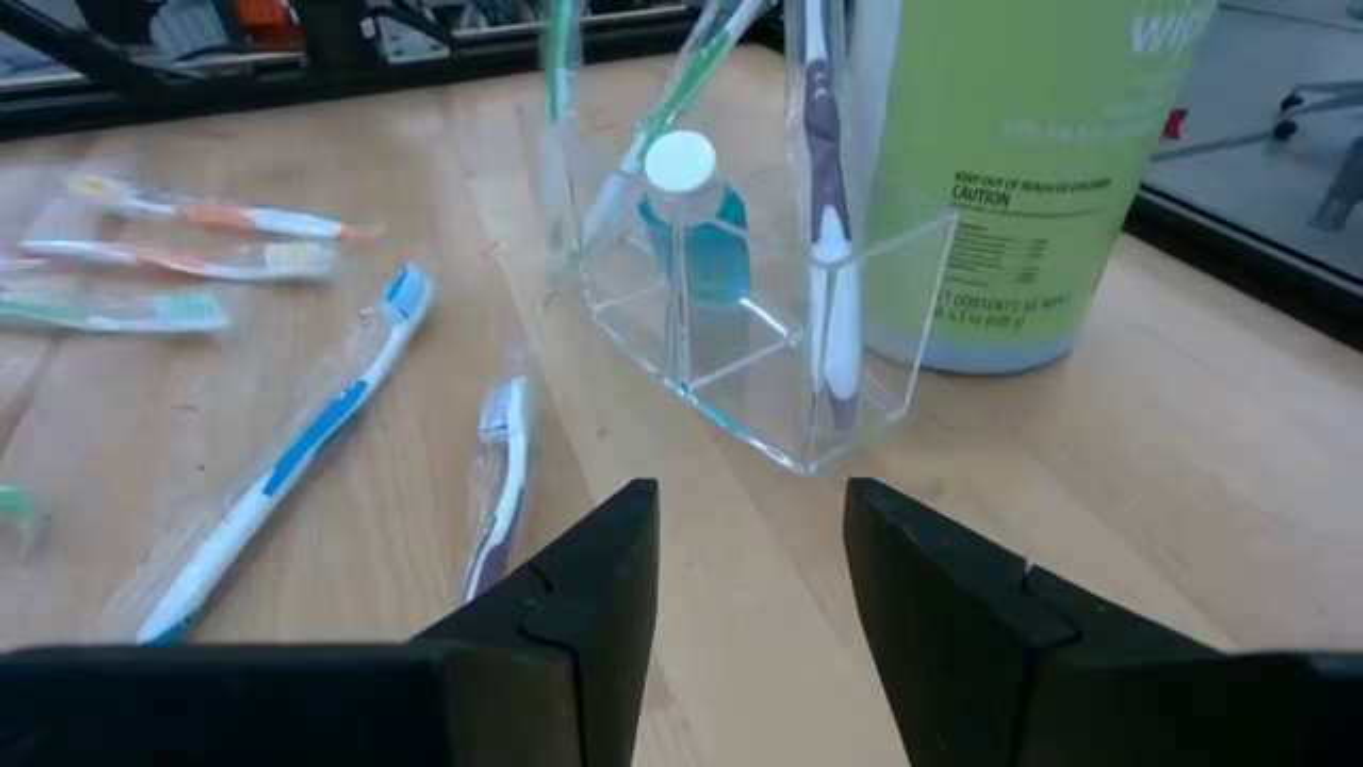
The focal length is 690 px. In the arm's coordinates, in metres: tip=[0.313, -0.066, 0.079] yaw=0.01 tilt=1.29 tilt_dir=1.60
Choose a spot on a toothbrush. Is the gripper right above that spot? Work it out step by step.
Toothbrush: pixel (409, 295)
Where the gripper would land: (747, 756)
Error right in the image: about -0.129 m
Error up in the image: about 0.177 m
Image right, in the arm's axes = (cos(yaw), sin(yaw)) = (cos(0.01), sin(0.01)) = (1.000, 0.010)
Image up, in the arm's axes = (-sin(yaw), cos(yaw)) = (-0.010, 1.000)
Move = error right * image right + error up * image up = -0.129 * (1.000, 0.010) + 0.177 * (-0.010, 1.000) = (-0.131, 0.176) m
New position = tip + move = (0.313, -0.066) + (-0.131, 0.176) = (0.182, 0.110) m
Length of the move = sqrt((-0.131)^2 + 0.176^2) = 0.219 m
Lined up (within 0.02 m)? 0.219 >= 0.02, so no
